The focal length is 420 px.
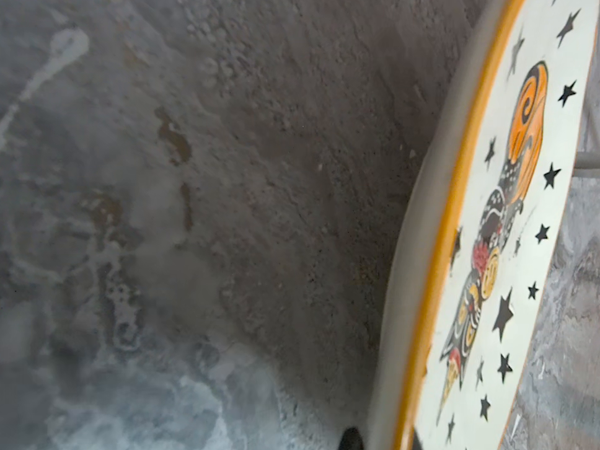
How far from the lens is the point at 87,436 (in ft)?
0.331

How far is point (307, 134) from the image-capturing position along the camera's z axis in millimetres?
122

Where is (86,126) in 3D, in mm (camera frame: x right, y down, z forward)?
(-40, -18, 90)

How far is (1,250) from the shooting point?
3.38 inches

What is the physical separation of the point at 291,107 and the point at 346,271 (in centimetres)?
5.5

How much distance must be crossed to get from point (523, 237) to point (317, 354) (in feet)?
0.333

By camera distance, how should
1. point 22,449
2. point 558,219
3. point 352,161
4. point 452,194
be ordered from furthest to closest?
1. point 558,219
2. point 352,161
3. point 22,449
4. point 452,194

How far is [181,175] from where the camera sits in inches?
4.03

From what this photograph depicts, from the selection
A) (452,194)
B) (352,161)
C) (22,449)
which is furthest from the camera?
(352,161)

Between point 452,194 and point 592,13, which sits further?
point 592,13

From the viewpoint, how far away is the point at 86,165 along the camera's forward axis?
9.1cm

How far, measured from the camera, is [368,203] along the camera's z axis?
0.468ft

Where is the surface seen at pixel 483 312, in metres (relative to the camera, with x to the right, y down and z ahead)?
(0.072, 0.032, 0.153)

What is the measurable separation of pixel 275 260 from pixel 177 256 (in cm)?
2.8

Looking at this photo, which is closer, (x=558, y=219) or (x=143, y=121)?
(x=143, y=121)

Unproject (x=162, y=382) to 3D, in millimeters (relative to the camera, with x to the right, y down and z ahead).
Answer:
(-31, 35, 109)

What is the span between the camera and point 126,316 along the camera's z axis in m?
0.101

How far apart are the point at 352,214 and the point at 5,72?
0.090m

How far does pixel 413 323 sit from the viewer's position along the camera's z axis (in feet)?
0.232

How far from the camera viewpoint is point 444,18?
0.151 m

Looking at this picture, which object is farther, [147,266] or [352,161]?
[352,161]

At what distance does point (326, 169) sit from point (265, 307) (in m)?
0.042

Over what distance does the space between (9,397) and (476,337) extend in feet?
0.446
